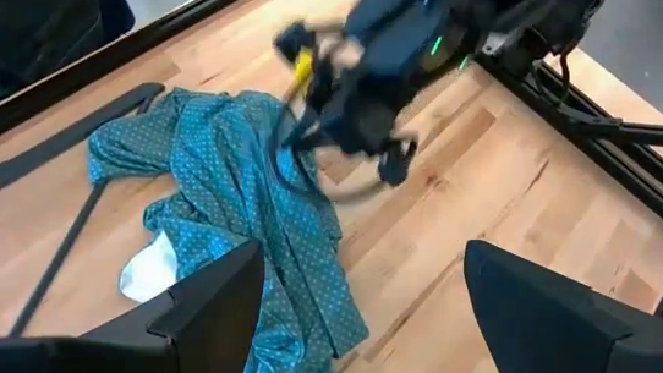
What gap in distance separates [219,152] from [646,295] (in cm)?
59.2

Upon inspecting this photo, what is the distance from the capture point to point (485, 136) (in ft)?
1.935

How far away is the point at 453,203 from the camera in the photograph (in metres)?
0.535

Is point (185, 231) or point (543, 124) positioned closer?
point (185, 231)

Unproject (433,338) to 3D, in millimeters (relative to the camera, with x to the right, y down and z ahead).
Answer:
(119, 177, 461)

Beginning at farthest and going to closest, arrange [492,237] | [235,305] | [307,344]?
[492,237], [307,344], [235,305]

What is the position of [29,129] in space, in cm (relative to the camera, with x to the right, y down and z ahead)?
(-36.4, -6.9, 46.6)

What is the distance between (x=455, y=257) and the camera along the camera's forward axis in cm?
50.6

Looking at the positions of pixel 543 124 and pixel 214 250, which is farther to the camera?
pixel 543 124

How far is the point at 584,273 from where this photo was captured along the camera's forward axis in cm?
53.3

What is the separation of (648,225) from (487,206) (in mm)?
257

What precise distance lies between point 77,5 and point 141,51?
0.147 meters

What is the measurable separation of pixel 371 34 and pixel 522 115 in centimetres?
44.3

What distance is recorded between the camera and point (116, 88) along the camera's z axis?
50.9cm

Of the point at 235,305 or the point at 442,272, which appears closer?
the point at 235,305

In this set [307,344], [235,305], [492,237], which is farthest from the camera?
[492,237]

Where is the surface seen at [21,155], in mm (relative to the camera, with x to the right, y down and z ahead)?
(-362, -36, 450)

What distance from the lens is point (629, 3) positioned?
2.061 metres

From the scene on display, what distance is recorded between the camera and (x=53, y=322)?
1.291ft

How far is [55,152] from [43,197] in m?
0.058

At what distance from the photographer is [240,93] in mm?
535

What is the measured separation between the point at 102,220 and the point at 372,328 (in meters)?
0.332

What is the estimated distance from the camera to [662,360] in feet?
0.166
